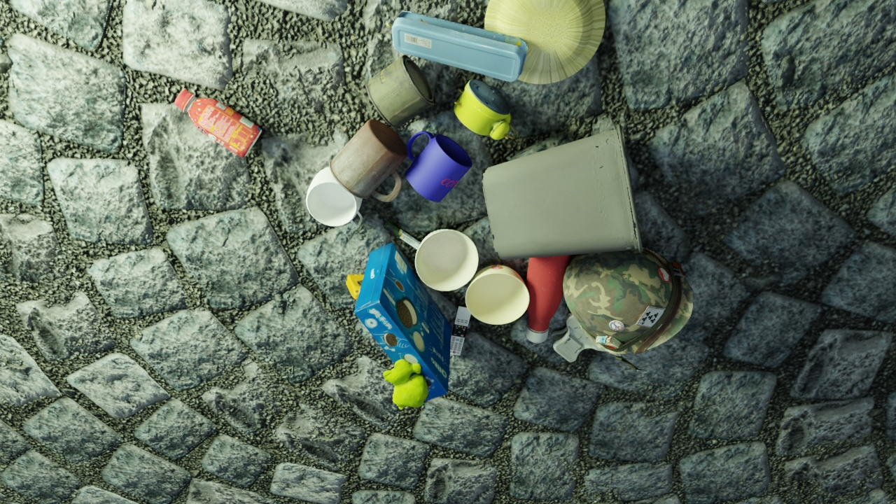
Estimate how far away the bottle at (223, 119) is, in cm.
107.3
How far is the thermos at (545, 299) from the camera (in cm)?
121.4
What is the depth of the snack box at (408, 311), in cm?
119.1
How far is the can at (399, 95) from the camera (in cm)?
101.6
